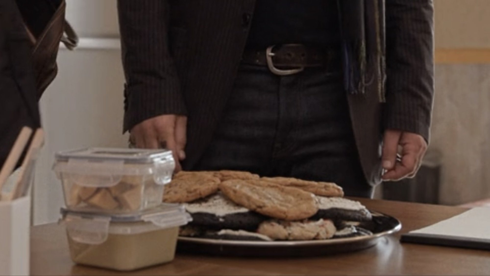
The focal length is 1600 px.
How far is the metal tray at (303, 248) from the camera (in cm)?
224.2
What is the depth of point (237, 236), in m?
2.251
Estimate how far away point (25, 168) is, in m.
2.108
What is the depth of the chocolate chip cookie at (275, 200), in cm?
227.2
